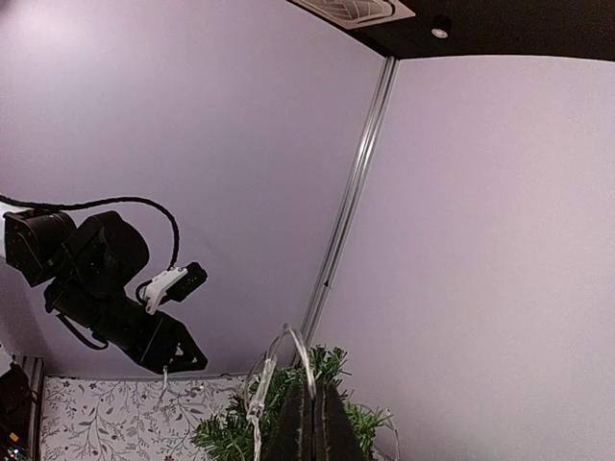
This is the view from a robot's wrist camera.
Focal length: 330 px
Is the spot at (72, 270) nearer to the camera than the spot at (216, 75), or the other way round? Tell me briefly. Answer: Closer: the spot at (72, 270)
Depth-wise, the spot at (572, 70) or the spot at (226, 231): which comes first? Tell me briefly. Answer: The spot at (572, 70) is closer.
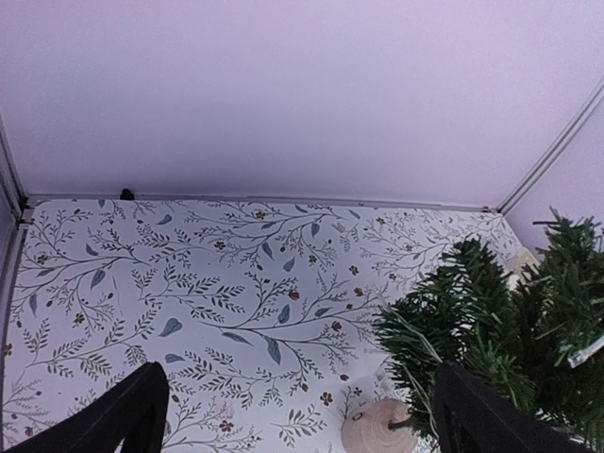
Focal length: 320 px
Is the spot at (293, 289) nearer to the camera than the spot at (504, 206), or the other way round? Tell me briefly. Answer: Closer: the spot at (293, 289)
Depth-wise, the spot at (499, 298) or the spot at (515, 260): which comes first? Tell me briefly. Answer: The spot at (499, 298) is closer.
